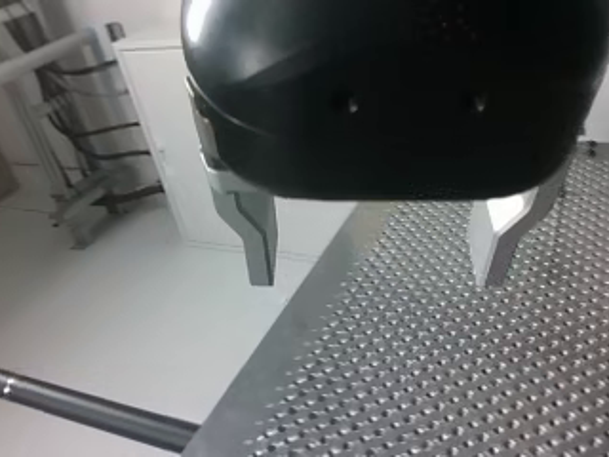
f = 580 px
<question>How do the surface at <63, 82> and the surface at <105, 391> compare, which is closer to the camera?
[A] the surface at <63, 82>
[B] the surface at <105, 391></question>
<answer>B</answer>
<question>Is the surface at <490, 397> nearer than 8 inches to the camera or not?
[A] Yes
[B] No</question>
<answer>B</answer>
<question>Can you see whether the surface at <602, 153> or the surface at <0, 235> is farther from the camera?
[A] the surface at <602, 153>
[B] the surface at <0, 235></question>
<answer>B</answer>
